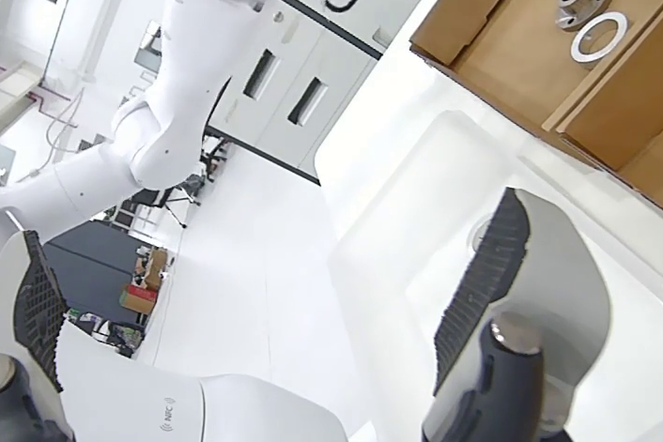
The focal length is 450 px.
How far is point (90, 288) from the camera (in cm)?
520.0
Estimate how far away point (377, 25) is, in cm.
100.3
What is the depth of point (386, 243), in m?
0.463
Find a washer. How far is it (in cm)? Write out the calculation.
Pixel: (606, 17)
Edges: (575, 60), (622, 13)
Apparent size = sqrt((622 - 575)^2 + (60 - 13)^2) = 66 px
Physical size ≈ 5.2 cm
Depth = focal length * physical size / apparent size = 450 * 5.2 / 66 = 35.5 cm
